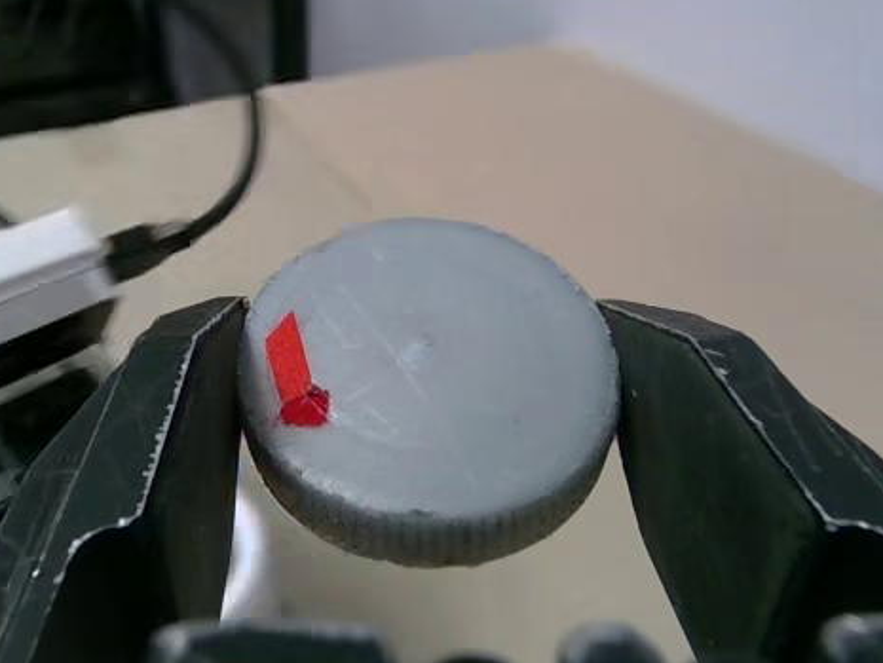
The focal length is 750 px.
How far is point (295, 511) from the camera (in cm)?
8.5
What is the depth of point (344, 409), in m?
0.085
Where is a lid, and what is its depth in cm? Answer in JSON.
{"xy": [430, 386], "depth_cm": 8.7}
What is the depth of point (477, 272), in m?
0.100
